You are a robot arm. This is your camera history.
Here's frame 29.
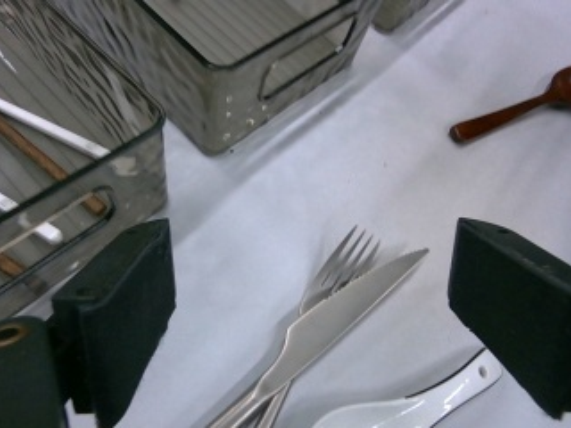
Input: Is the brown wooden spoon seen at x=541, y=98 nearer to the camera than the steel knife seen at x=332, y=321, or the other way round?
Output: The steel knife
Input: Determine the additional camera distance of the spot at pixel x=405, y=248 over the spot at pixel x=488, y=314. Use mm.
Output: 162 millimetres
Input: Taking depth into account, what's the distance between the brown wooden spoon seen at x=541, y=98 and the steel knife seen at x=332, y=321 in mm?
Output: 265 millimetres
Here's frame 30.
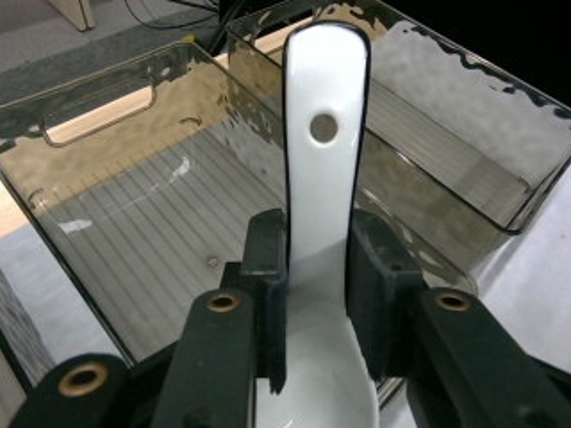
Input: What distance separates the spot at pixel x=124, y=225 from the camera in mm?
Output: 275 millimetres
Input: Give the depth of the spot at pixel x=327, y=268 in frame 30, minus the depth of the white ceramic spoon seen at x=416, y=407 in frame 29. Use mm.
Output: -108 millimetres
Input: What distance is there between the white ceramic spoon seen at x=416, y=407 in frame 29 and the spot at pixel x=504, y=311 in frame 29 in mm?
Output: 142 millimetres
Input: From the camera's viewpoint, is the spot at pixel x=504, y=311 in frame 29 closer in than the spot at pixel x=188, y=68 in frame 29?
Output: Yes
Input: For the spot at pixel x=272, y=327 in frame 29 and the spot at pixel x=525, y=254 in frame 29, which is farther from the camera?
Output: The spot at pixel x=272, y=327 in frame 29
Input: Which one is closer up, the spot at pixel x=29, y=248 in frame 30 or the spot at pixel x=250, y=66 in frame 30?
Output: The spot at pixel x=29, y=248 in frame 30
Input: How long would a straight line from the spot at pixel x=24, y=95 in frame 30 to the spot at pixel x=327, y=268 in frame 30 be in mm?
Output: 1486 millimetres
